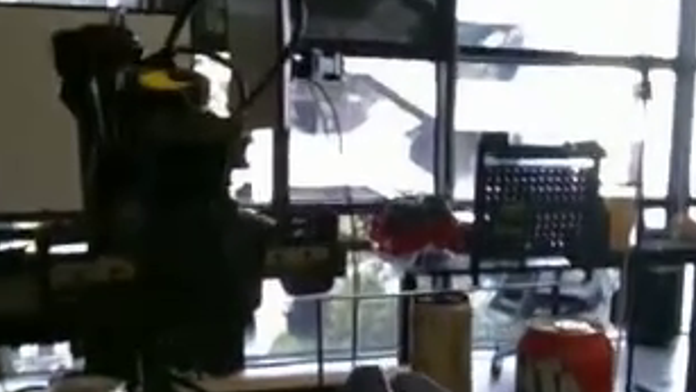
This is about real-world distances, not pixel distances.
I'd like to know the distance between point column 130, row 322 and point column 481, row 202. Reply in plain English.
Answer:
2.10m
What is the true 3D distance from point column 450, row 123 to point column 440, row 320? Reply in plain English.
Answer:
Somewhere around 3.28m.
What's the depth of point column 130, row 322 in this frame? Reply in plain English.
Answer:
About 0.42m.
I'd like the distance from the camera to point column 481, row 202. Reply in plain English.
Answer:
Point column 481, row 202 sits about 2.44m away.
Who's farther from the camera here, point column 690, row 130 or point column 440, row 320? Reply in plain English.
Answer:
Point column 690, row 130 lies farther out.
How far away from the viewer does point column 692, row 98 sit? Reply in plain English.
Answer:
Point column 692, row 98 sits about 4.54m away.
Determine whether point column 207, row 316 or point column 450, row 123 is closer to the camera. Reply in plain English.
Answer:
Point column 207, row 316 is closer.
